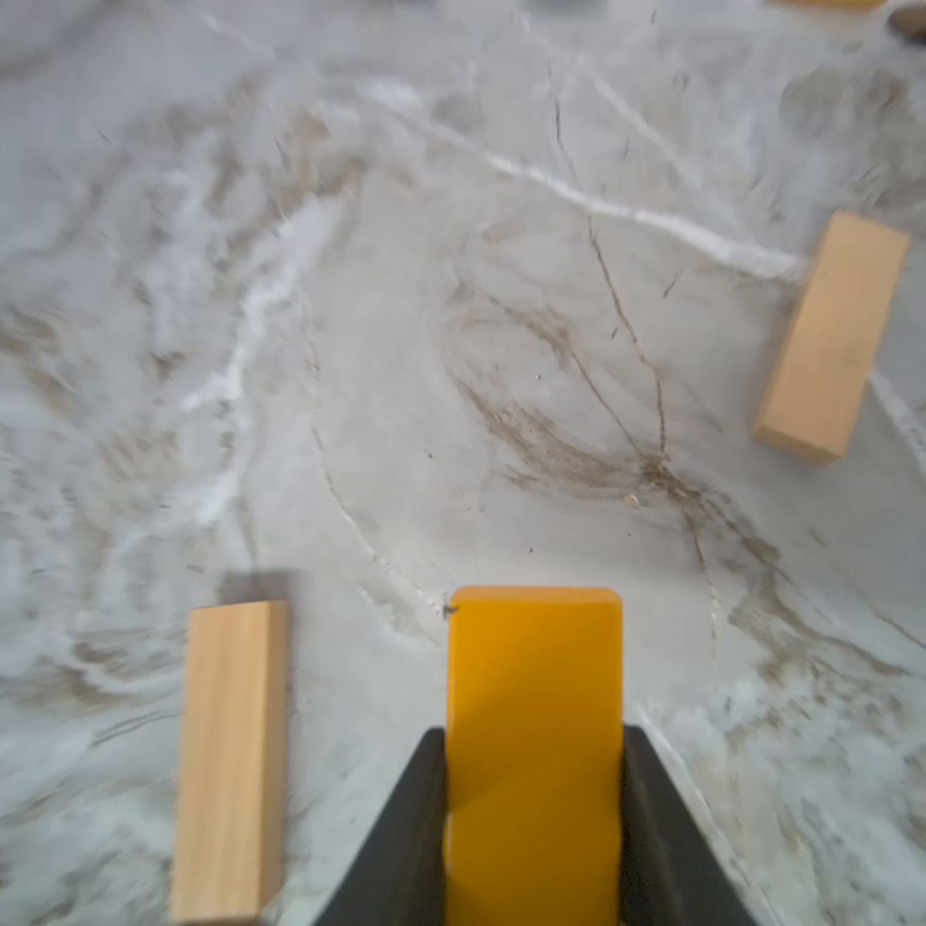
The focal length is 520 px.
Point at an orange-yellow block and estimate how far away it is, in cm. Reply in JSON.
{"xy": [532, 840], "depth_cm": 8.1}
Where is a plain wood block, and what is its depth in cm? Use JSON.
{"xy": [234, 779], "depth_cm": 16.9}
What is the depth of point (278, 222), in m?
0.23
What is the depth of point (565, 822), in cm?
8.2
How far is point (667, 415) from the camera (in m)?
0.20
